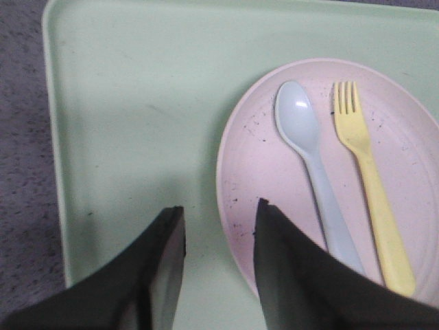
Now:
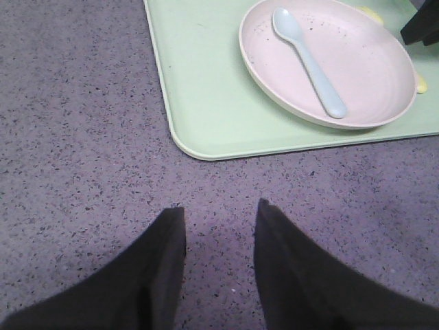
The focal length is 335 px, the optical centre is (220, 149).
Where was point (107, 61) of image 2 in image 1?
out of view
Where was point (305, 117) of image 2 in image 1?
out of view
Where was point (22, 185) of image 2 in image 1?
out of view
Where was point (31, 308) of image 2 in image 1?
on the gripper
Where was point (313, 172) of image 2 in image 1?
out of view
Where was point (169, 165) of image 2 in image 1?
out of view
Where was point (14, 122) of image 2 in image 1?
out of view
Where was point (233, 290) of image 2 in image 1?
out of view
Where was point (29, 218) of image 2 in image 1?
out of view
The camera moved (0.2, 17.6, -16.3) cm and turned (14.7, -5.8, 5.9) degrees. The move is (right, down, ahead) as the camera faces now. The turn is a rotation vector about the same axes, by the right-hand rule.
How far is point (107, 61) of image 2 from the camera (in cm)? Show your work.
Same point in image 1: out of view, so can't triangulate
Depth by eye ≈ 33.3 cm
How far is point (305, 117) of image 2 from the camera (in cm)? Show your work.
Same point in image 1: out of view, so can't triangulate
Depth by eye ≈ 31.5 cm
